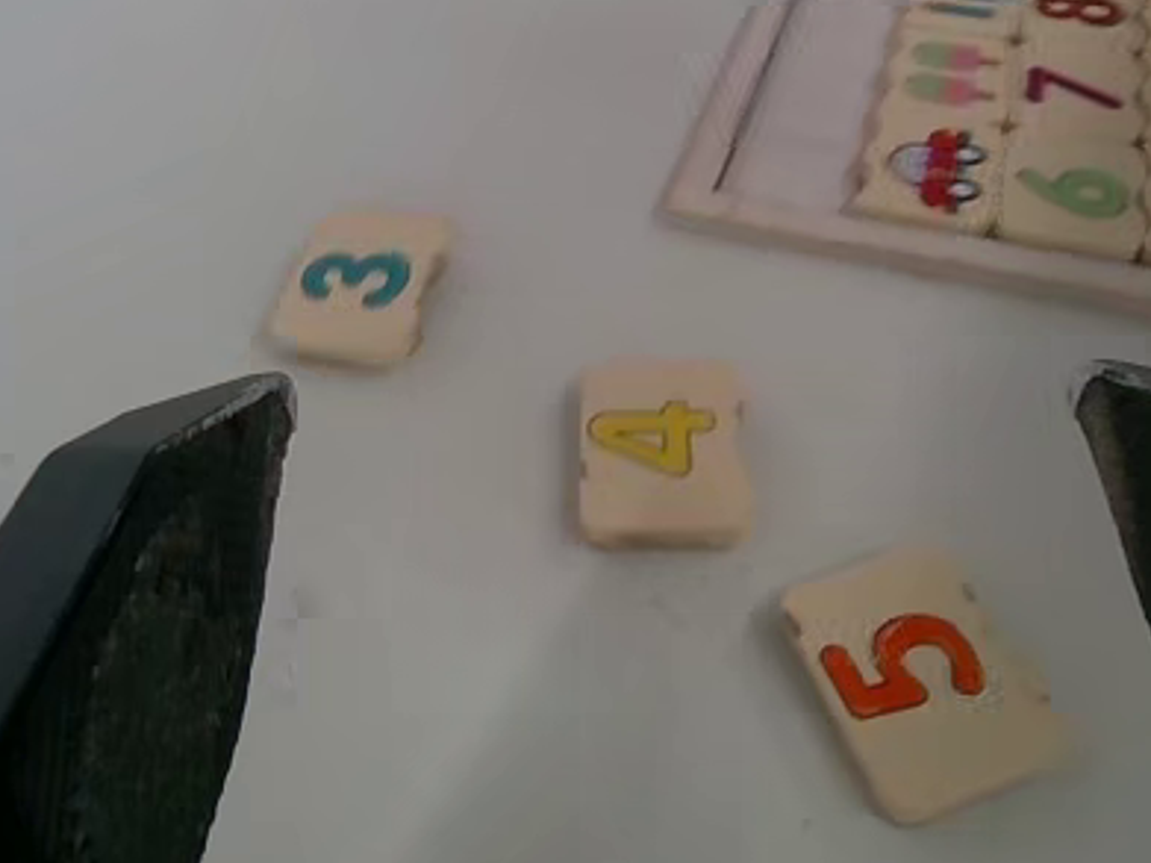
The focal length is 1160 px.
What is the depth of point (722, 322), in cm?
22.1
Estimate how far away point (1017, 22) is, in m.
0.28
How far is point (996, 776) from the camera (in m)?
0.15
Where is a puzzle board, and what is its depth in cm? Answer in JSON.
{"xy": [1022, 69], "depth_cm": 26.8}
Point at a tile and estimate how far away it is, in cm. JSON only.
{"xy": [943, 717], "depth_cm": 15.6}
